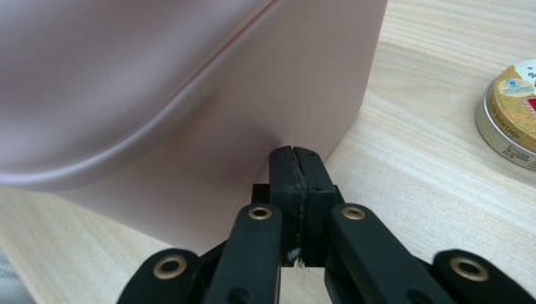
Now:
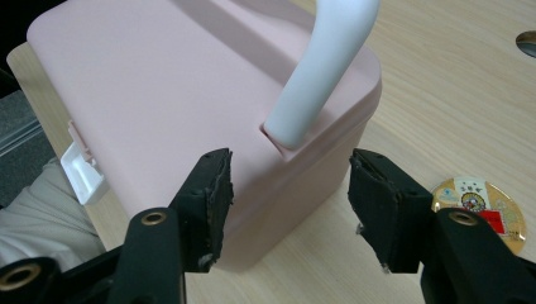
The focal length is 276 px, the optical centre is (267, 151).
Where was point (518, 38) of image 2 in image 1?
out of view
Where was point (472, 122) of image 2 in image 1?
[497, 15]
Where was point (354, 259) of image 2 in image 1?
[407, 206]
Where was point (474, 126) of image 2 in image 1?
[503, 18]
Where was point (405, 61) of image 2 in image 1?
out of view
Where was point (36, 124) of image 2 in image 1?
out of view
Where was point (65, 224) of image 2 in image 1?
out of view
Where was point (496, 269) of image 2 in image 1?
on the gripper
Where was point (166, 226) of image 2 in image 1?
on the gripper
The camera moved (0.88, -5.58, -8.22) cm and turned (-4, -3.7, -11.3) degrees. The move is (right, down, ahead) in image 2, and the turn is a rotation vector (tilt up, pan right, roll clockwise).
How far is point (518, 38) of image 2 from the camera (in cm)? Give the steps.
Match in image 1: out of view, so can't triangulate
Estimated depth ≈ 34.3 cm
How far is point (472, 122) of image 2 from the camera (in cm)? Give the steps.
Match in image 1: (497, 15)
Lens distortion: small
Corrected for the turn = (497, 15) rotated by (4, 3.7, 11.3) degrees = (565, 36)
Parallax in x = 565 − 472 = 93 px
Pixels from centre = 565 − 267 = 298 px
Depth = (focal length × move right − pixels from centre × move ahead) / parallax = (276 × 0.88 − 298 × (-8.22)) / 93 = (242.88 − (-2449.56)) / 93 = 2692.44 / 93 = 29.0 cm
